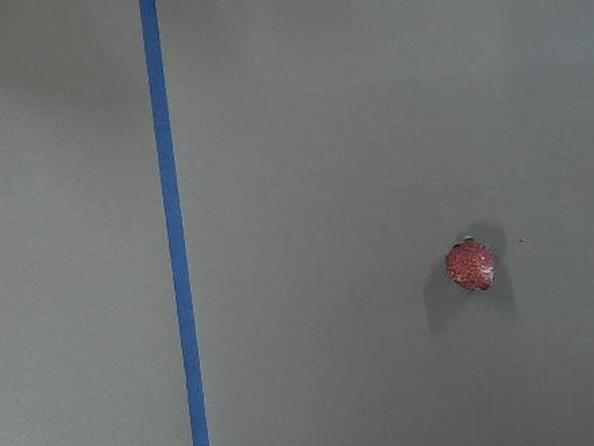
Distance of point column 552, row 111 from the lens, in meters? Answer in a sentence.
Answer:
The camera is separated from point column 552, row 111 by 0.41 m.
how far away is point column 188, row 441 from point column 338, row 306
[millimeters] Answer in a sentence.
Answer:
Between point column 338, row 306 and point column 188, row 441, the distance is 127 mm.
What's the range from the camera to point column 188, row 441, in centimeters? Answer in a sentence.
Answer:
Point column 188, row 441 lies at roughly 40 cm from the camera.
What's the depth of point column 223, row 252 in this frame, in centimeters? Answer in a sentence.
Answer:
The depth of point column 223, row 252 is 40 cm.
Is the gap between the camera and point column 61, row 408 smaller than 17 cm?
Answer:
No.
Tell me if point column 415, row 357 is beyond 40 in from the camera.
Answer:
No.
